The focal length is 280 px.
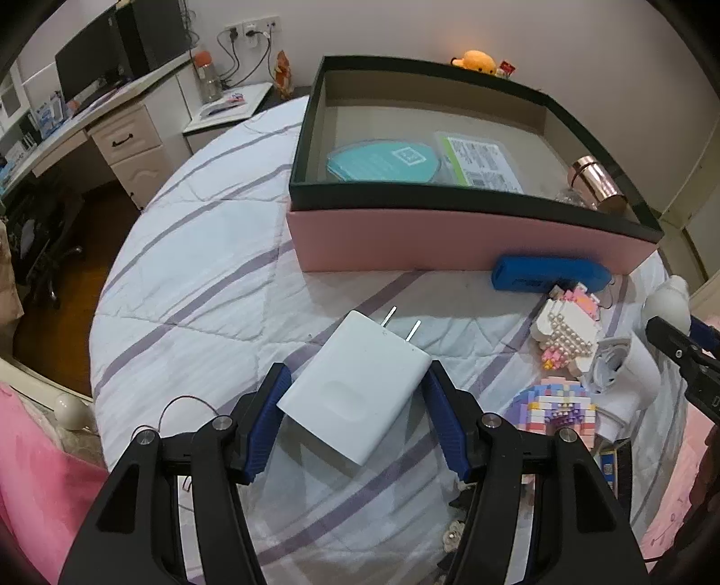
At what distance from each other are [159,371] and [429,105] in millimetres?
338

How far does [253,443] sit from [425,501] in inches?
3.12

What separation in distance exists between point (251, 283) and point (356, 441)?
0.10 m

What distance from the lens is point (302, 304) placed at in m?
0.14

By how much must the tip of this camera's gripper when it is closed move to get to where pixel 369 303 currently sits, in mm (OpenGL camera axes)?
(8, 31, -7)

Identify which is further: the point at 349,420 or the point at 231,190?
the point at 231,190

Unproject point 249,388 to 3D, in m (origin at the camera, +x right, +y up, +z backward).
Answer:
(-0.047, -0.042, -0.116)

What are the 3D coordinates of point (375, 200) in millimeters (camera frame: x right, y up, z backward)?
(9, 38, -107)

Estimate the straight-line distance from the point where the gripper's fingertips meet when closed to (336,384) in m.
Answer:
0.04

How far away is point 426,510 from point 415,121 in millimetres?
295

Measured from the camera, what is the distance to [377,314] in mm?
135

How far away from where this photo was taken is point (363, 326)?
10.6 cm

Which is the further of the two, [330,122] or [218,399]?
[330,122]

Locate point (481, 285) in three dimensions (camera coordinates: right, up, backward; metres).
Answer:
(0.072, 0.006, -0.144)

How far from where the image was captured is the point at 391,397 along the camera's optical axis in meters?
0.09

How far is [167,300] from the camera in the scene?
0.444 feet

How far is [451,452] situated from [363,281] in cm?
9.4

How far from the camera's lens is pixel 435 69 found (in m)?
0.22

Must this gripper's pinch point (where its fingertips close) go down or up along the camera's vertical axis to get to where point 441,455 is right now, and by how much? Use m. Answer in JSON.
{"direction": "down", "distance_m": 0.035}

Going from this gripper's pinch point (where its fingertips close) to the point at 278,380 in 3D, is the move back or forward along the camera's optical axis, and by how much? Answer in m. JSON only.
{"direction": "back", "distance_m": 0.030}

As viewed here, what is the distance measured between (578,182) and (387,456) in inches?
10.28

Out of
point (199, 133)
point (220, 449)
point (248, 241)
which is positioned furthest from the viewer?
point (199, 133)

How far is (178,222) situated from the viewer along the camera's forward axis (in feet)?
0.54

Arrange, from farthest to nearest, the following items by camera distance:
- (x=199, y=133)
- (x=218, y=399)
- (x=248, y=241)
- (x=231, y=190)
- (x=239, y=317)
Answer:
(x=199, y=133), (x=231, y=190), (x=248, y=241), (x=239, y=317), (x=218, y=399)

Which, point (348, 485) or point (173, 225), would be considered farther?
point (173, 225)

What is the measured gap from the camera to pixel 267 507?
90 millimetres

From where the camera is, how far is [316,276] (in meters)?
0.14
